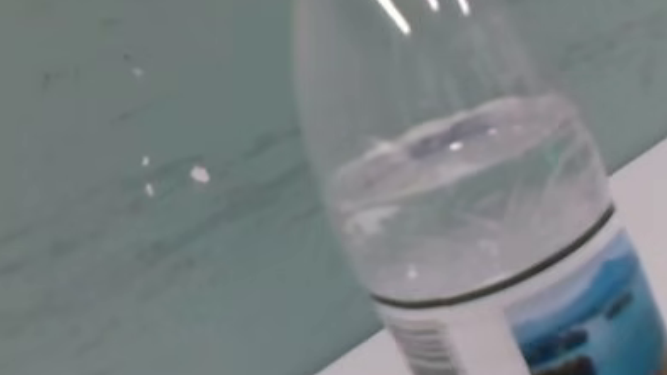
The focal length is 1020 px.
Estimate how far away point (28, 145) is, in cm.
46.7
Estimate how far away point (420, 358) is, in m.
0.239
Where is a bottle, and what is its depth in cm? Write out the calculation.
Location: (464, 182)
Edges: (341, 240), (580, 121)
Size in pixels = √((580 − 341)² + (240 − 121)²) = 267 px
True size ≈ 6.0 cm
Distance from the camera = focal length × true size ÷ size in pixels = 1020 × 6.0 ÷ 267 = 22.9 cm
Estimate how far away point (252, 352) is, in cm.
52.8
